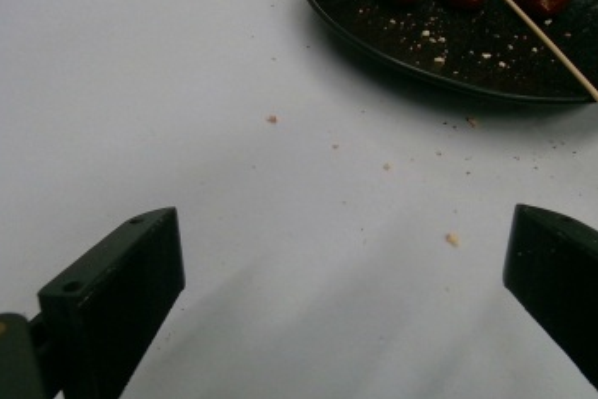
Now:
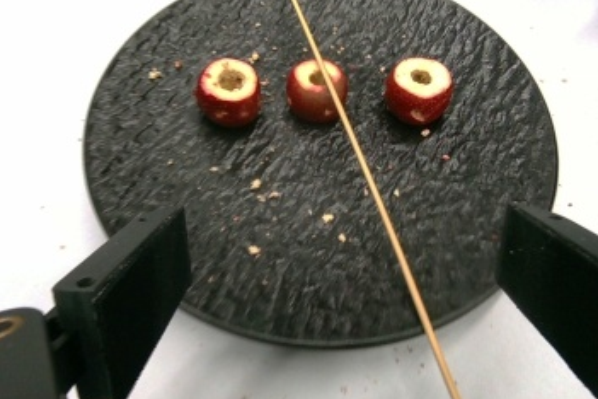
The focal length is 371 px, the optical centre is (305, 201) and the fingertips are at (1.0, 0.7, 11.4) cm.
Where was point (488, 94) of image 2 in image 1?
[594, 2]
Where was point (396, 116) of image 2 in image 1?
[528, 5]
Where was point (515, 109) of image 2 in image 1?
out of view
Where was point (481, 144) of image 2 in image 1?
[594, 29]
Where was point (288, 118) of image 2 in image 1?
[440, 4]
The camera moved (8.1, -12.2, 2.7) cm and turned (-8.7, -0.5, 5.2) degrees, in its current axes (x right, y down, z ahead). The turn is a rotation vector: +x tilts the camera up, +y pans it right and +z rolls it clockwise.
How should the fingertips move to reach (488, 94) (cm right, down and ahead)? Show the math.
In image 1: (594, 2)
Lens distortion: small
With the camera's turn undone = (594, 2) rotated by (8.7, 0.5, -5.2) degrees = (607, -109)
Shift in y = -109 − 94 = -203 px
Pixels from centre = -109 − 201 = -310 px
Depth = (focal length × move down − pixels from centre × move ahead) ÷ shift = (371 × (-12.2) − (-310) × 2.7) ÷ (-203) = (-4526.2 − (-837)) ÷ (-203) = -3689.2 ÷ (-203) = 18.2 cm
Right of the camera = (x − centre x) × depth ÷ focal length = (488 − 305) × 18.2 ÷ 371 = 9.0 cm
Down from the camera = (y − centre y) × depth ÷ focal length = (94 − 201) × 18.2 ÷ 371 = -5.2 cm
Offset = (right, down, depth) − fingertips = (9.0, -5.2, 18.2) − (1.0, 0.7, 11.4) = (8.0, -5.9, 6.8) cm
Is that point where the fingertips would close? no
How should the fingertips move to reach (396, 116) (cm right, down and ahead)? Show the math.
In image 1: (528, 5)
Lens distortion: small
With the camera's turn undone = (528, 5) rotated by (8.7, 0.5, -5.2) degrees = (533, -98)
Shift in y = -98 − 116 = -214 px
Pixels from centre = -98 − 201 = -299 px
Depth = (focal length × move down − pixels from centre × move ahead) ÷ shift = (371 × (-12.2) − (-299) × 2.7) ÷ (-214) = (-4526.2 − (-807.3)) ÷ (-214) = -3718.9 ÷ (-214) = 17.4 cm
Right of the camera = (x − centre x) × depth ÷ focal length = (396 − 305) × 17.4 ÷ 371 = 4.3 cm
Down from the camera = (y − centre y) × depth ÷ focal length = (116 − 201) × 17.4 ÷ 371 = -4.0 cm
Offset = (right, down, depth) − fingertips = (4.3, -4.0, 17.4) − (1.0, 0.7, 11.4) = (3.3, -4.7, 6.0) cm
Is that point where the fingertips would close? no
